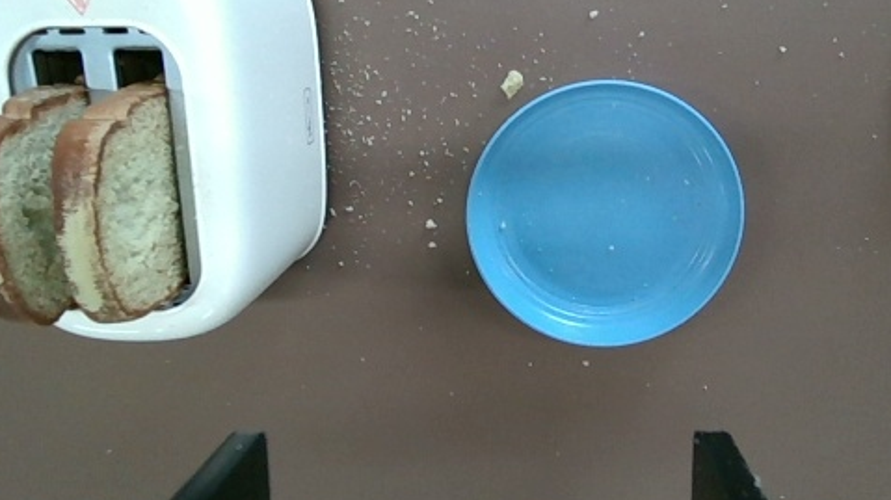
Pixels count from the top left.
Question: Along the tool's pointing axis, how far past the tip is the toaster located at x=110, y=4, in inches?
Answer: Around 7.8in

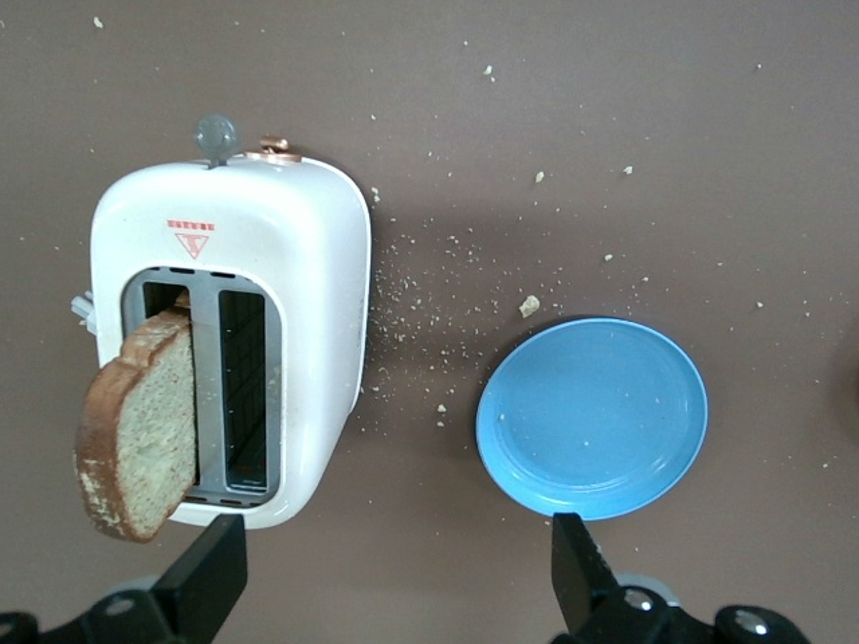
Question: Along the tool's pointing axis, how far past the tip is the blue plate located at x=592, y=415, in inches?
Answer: Around 11.8in

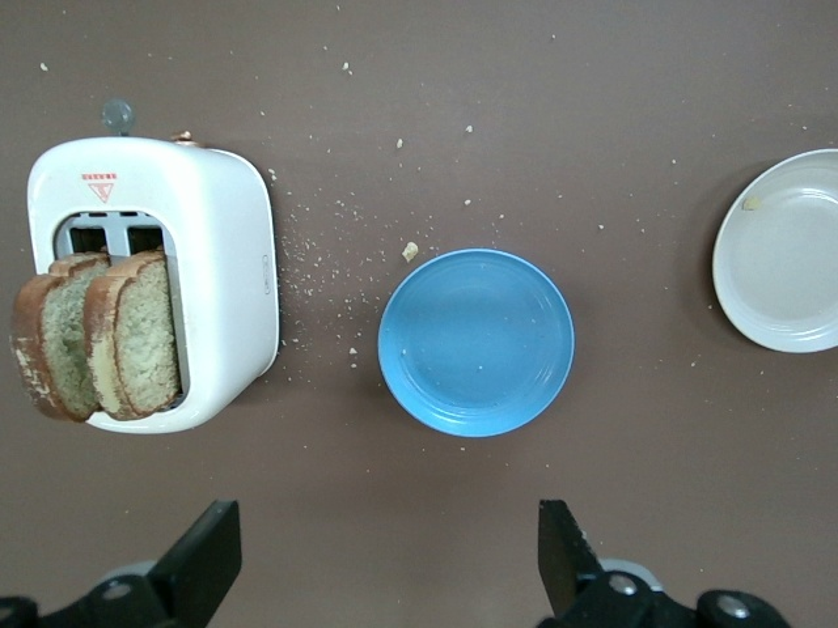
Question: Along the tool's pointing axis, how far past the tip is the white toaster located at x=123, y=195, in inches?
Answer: Around 7.7in

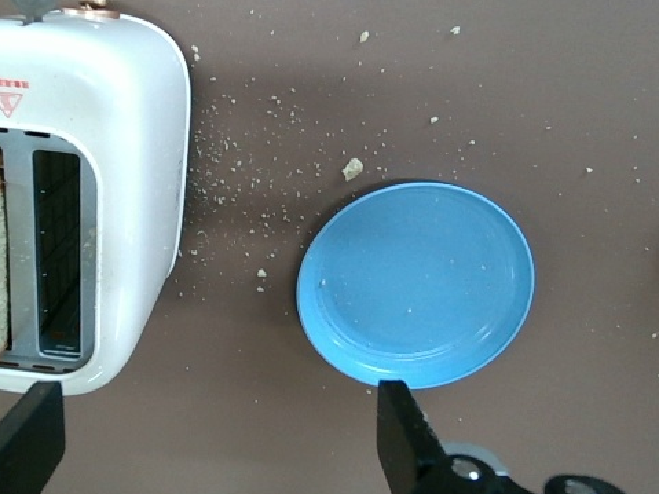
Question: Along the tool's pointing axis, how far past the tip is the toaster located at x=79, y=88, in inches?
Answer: Around 4.2in

